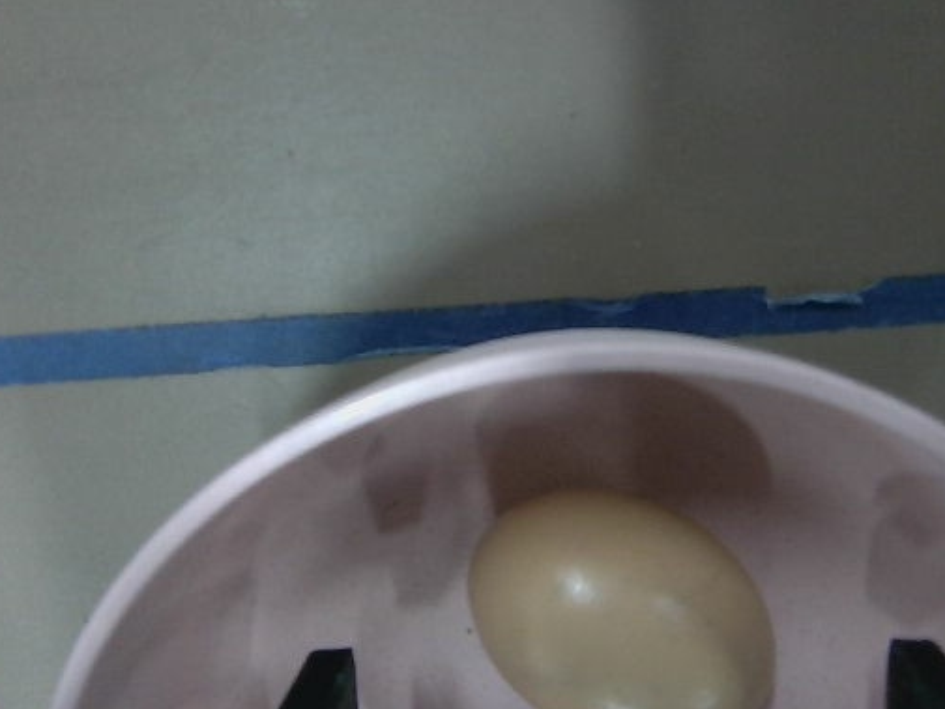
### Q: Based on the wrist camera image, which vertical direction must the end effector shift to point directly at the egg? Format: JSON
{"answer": "up"}

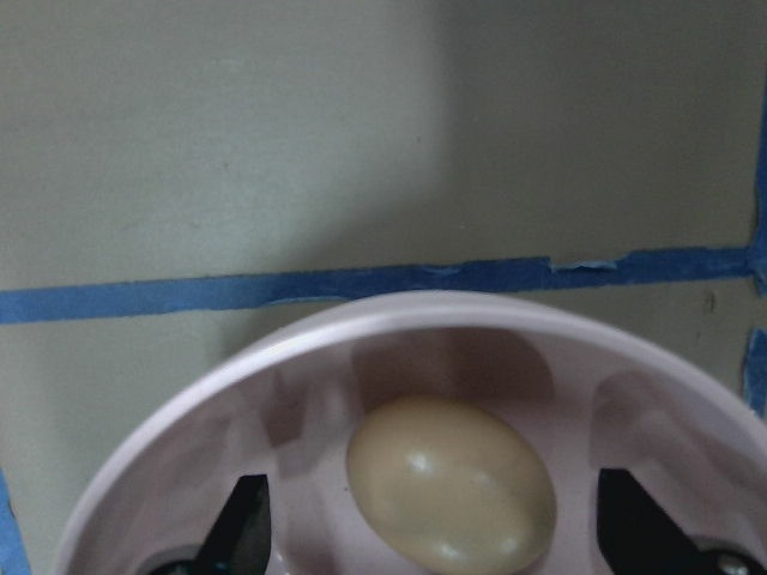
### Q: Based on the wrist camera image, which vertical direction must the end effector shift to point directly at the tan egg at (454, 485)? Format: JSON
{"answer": "up"}

